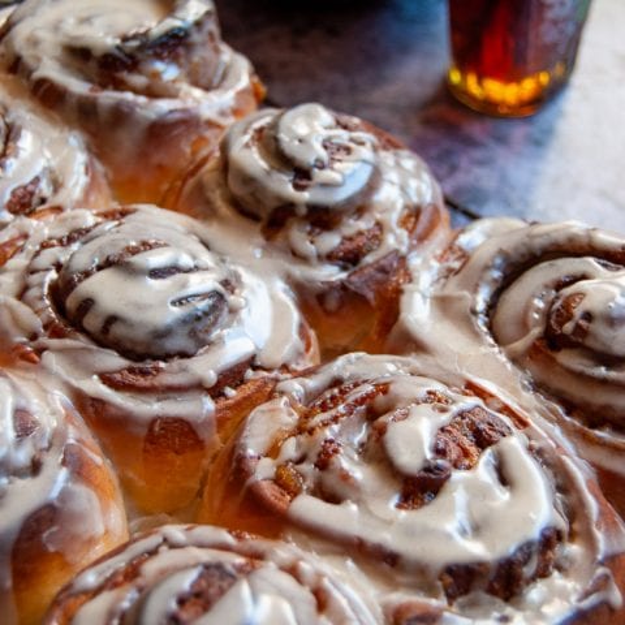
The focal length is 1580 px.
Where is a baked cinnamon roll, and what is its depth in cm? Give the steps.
Location: (322, 211)
Edge pixels: (225, 136), (405, 279)
Apparent size = sqrt((405 - 225)**2 + (279 - 136)**2) = 230 px
Physical size ~ 7.6 cm
Distance from the camera = focal length * physical size / apparent size = 1580 * 7.6 / 230 = 52.2 cm
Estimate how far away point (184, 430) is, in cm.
46.6
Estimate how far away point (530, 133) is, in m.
0.683
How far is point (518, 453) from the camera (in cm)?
43.7
